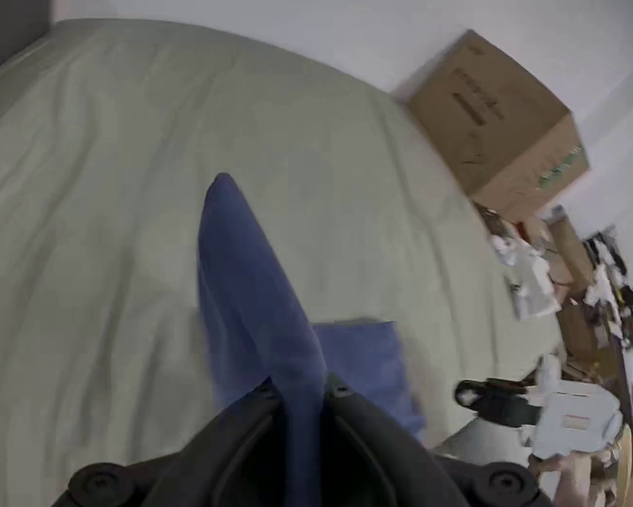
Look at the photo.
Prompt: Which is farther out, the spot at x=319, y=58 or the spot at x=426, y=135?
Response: spot at x=426, y=135

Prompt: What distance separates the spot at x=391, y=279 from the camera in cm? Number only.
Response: 45.5

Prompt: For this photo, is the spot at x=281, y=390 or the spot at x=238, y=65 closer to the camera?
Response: spot at x=281, y=390

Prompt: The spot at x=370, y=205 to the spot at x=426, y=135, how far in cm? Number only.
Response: 73.9

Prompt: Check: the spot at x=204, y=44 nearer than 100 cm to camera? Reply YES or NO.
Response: YES.

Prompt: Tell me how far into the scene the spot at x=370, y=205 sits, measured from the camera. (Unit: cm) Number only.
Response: 53.1

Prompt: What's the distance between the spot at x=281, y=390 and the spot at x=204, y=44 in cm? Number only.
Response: 86.9

